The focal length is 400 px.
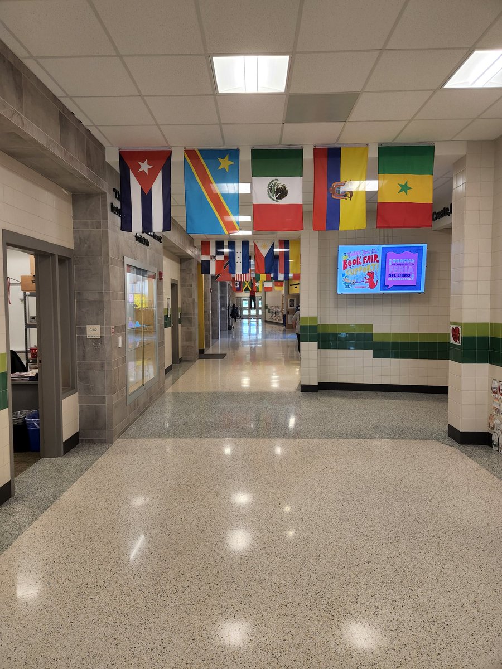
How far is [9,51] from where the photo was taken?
291 centimetres

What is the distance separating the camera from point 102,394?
4.84 metres

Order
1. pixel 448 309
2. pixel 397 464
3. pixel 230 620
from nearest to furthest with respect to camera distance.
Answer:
pixel 230 620, pixel 397 464, pixel 448 309

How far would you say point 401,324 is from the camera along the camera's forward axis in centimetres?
762

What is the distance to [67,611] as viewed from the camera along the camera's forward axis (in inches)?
86.8

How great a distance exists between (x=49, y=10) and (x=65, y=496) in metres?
3.70

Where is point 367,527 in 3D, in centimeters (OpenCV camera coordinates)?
(89, 148, 302)

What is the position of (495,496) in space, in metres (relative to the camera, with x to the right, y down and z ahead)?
(2.16, 1.44, 3.51)

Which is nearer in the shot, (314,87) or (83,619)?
(83,619)

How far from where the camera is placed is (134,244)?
5738mm

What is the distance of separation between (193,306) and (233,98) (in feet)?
27.2

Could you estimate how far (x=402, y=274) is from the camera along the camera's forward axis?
722cm

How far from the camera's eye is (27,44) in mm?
2855

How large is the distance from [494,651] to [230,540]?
5.31ft

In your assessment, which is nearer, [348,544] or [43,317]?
[348,544]

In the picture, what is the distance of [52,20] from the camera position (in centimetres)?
263

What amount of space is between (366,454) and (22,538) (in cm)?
338

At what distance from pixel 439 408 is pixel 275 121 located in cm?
502

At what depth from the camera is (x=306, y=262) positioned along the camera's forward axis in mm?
7473

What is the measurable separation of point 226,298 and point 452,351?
19.0 m

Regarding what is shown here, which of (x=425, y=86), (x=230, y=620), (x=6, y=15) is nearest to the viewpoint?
(x=230, y=620)

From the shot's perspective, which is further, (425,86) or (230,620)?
(425,86)

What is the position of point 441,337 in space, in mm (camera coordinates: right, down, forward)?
(3629, 58, 7539)
